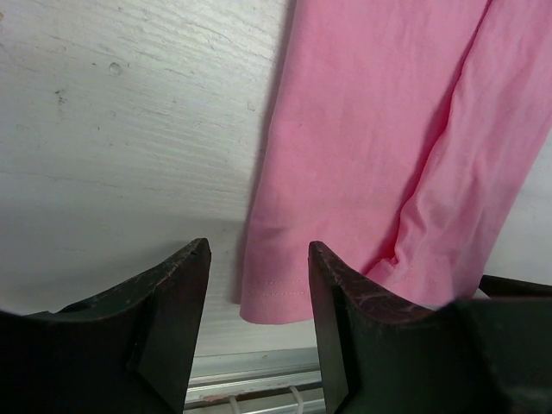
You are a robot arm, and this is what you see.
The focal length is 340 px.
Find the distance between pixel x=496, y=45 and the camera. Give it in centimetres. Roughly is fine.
18
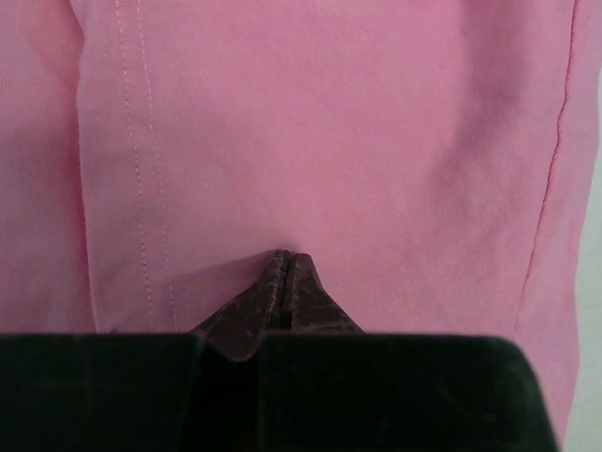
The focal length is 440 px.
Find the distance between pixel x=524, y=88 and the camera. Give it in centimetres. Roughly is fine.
17
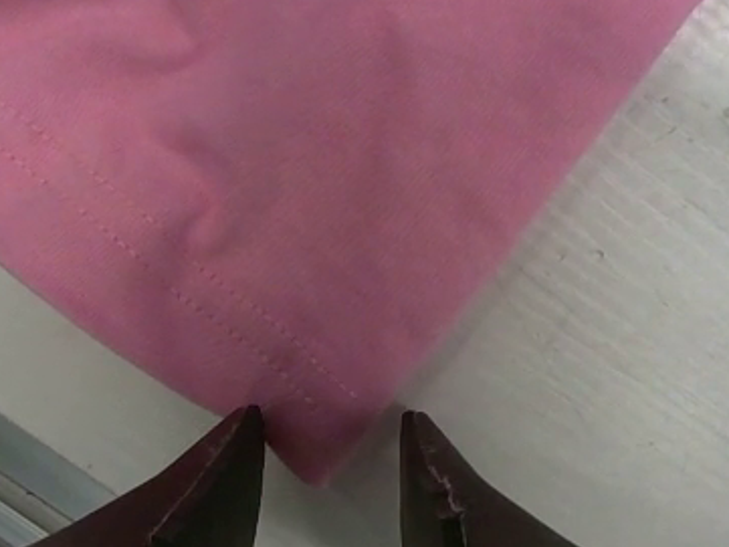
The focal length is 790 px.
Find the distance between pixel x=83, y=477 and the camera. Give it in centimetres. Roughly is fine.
18
